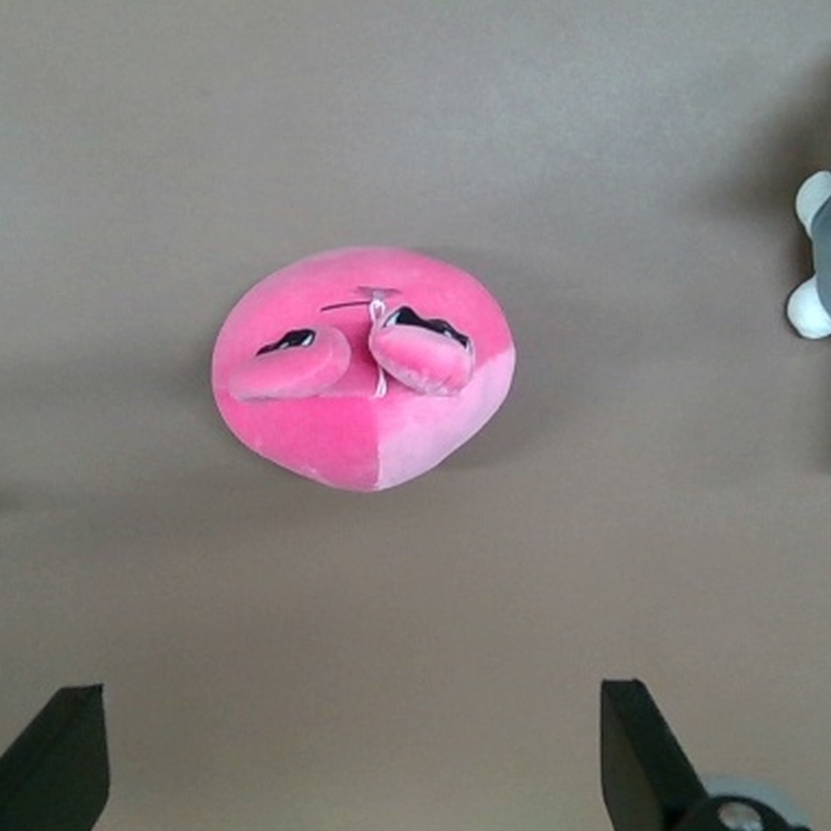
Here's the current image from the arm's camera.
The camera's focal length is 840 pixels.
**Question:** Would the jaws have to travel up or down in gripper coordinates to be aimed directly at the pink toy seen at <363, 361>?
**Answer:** You'd move up.

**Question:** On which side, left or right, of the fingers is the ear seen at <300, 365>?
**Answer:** I'm going with left.

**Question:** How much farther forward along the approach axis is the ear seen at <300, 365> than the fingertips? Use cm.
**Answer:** 24.7 cm along the approach axis.

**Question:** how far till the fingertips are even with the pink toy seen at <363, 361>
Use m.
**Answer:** About 0.294 m along the axis.

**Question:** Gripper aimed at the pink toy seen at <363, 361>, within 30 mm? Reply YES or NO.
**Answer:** NO.

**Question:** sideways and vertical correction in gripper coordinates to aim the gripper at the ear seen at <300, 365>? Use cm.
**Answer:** It's 3.9 cm to the left and 4.4 cm up.

